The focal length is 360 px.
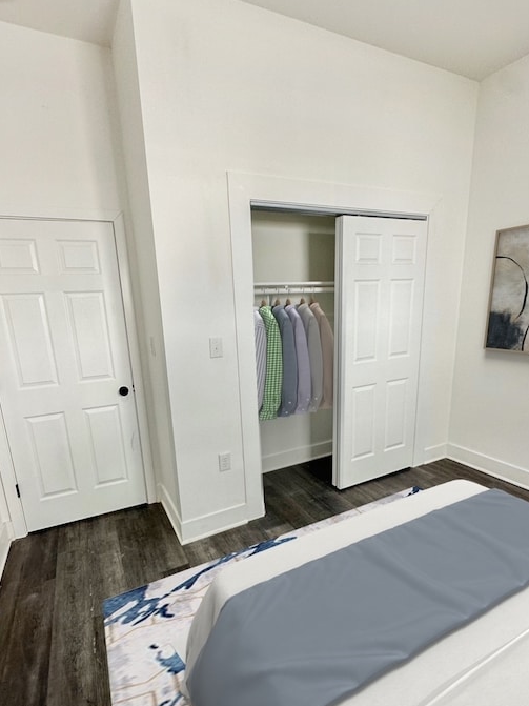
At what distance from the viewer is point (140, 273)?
2.29m

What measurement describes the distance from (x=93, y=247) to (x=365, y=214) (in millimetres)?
1770

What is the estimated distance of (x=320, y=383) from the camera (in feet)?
8.83

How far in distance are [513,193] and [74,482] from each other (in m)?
3.60

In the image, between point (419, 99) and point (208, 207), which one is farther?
point (419, 99)

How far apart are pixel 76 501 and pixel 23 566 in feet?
1.51

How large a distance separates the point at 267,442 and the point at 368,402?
3.02ft

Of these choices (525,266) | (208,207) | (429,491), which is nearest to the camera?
(429,491)

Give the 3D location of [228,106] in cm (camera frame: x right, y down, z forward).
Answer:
(-19, -126, 200)

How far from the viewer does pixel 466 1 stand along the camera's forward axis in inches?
83.1

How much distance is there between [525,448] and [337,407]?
141 cm

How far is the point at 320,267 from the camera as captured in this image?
3090 millimetres

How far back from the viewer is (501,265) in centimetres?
273

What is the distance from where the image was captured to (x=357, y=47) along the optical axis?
7.67 ft

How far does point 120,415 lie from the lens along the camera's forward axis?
237 centimetres

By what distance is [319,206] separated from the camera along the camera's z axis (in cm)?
229

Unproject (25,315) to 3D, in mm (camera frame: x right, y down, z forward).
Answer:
(-1415, -211, 2089)

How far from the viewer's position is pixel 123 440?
2389mm

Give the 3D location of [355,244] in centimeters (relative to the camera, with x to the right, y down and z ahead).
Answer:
(60, -70, 248)

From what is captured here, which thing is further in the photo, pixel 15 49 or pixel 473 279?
pixel 473 279

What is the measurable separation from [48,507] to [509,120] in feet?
13.3

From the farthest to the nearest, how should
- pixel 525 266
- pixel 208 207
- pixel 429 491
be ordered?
pixel 525 266 → pixel 208 207 → pixel 429 491

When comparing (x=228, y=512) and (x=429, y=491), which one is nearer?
(x=429, y=491)
